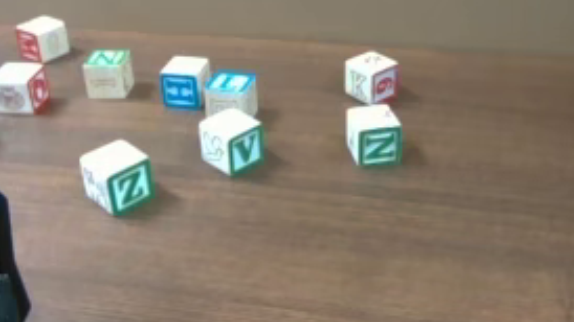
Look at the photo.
width (the pale cube seen at column 116, row 166) = 4.2 centimeters
viewer distance to the pale cube seen at column 116, row 166 = 40.5 centimeters
